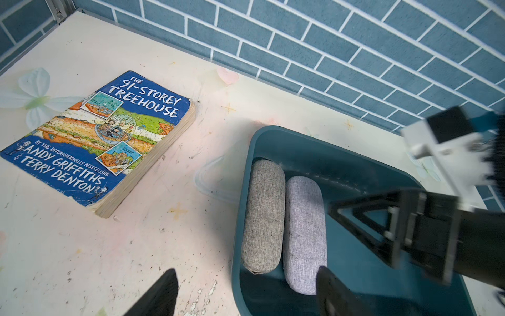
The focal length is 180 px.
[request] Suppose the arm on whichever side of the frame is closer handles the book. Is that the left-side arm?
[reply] Yes.
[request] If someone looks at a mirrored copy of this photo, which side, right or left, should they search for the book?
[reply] Right.
